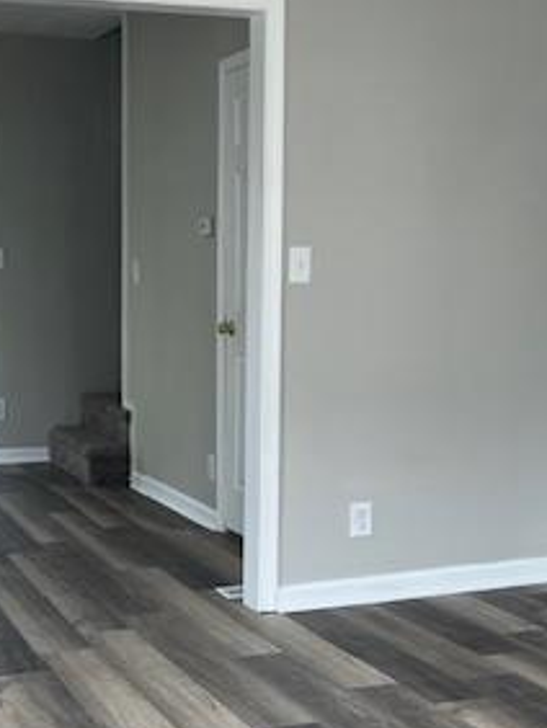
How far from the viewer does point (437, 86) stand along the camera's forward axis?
420 cm

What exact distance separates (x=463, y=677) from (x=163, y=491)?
2.63 metres

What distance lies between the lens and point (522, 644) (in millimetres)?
3846

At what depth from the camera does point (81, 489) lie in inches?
244

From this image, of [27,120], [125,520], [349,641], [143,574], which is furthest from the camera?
[27,120]

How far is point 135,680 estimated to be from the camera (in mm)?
3412

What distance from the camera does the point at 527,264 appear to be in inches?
174

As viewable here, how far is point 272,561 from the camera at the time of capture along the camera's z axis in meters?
4.08

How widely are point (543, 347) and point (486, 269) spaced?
1.26ft

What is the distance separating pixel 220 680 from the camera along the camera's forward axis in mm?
3433

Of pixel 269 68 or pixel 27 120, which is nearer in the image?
pixel 269 68

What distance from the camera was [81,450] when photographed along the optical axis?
20.8ft

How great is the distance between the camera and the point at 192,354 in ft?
18.1

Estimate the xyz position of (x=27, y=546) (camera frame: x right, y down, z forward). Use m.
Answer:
(-1.06, 0.78, 4.95)

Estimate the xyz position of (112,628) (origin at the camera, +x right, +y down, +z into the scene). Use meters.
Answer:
(-0.54, 0.89, 3.89)

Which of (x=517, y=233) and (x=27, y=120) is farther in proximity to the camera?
(x=27, y=120)

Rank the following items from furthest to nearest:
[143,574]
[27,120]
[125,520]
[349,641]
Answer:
[27,120] > [125,520] > [143,574] > [349,641]

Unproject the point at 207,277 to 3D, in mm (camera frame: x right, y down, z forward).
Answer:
(-301, -389, 5318)

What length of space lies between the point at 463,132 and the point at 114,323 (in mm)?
3410

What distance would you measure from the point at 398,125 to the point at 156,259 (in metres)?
2.10

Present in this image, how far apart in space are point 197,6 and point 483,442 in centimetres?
186

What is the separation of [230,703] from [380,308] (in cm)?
154

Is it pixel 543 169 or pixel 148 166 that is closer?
pixel 543 169
